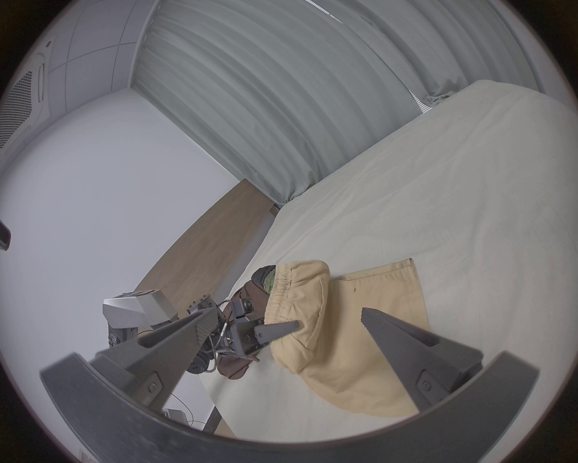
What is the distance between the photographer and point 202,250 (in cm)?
97.8

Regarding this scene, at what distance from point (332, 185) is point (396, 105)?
2.273 feet

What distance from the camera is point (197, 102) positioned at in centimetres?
102.1

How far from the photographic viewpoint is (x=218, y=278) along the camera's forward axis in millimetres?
966

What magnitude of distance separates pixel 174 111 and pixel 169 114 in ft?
0.358

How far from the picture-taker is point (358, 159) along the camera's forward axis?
0.940m

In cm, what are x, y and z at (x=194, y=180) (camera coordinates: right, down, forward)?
(-80.4, -43.6, 117.3)

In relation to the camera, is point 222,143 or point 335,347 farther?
point 222,143

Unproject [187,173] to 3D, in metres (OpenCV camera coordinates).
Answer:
(-0.871, -0.499, 1.152)

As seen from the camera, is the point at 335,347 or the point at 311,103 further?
the point at 311,103

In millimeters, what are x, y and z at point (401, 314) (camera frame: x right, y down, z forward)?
(186, 135, 205)

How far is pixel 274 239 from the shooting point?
1022 mm

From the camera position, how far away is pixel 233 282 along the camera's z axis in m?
1.020

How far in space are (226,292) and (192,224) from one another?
544mm

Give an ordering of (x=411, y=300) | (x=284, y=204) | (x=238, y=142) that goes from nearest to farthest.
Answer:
(x=411, y=300)
(x=238, y=142)
(x=284, y=204)

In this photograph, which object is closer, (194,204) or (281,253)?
(281,253)

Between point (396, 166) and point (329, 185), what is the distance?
0.485 meters

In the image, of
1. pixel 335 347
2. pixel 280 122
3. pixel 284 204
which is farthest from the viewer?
pixel 284 204

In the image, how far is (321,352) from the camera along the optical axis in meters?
0.253

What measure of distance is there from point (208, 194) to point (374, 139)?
1.344 metres

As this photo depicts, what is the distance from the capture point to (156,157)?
1.011 metres

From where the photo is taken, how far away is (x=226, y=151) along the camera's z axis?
1.309m

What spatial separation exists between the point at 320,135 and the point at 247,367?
1330mm
